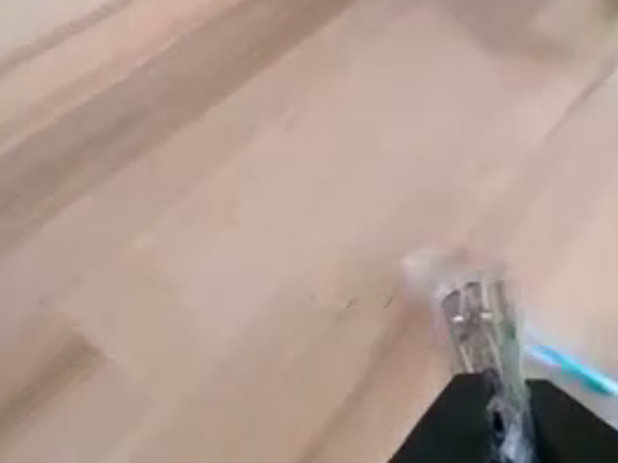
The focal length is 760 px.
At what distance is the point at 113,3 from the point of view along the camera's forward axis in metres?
0.308

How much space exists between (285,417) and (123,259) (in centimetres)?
7.7

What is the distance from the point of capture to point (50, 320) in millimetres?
253

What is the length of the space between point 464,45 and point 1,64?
208 mm

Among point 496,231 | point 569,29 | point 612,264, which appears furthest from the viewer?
point 569,29

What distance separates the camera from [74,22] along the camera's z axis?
0.298 metres

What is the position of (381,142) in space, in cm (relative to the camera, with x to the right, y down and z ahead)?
(3.3, -3.9, 33.4)

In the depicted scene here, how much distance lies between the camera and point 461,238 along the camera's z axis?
0.331 m

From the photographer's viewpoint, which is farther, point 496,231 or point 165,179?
point 496,231

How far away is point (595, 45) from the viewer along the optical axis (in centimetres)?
42.6

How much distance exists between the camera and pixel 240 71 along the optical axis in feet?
1.046

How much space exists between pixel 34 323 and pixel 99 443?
0.139ft

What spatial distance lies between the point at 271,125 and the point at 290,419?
11.7 cm

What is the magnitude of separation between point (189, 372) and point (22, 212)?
0.242 ft

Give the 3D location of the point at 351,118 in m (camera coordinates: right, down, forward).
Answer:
(0.019, -0.048, 0.332)

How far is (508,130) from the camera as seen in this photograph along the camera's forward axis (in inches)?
14.54

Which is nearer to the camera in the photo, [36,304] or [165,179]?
[36,304]

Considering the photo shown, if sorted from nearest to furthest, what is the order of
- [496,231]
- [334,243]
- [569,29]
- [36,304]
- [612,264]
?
[36,304] → [334,243] → [496,231] → [612,264] → [569,29]

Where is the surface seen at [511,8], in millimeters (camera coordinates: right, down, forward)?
(109, -120, 406)

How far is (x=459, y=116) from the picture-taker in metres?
0.359

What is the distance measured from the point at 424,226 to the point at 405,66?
0.265ft

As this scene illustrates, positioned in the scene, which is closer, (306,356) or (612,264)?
(306,356)

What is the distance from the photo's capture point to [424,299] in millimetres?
310
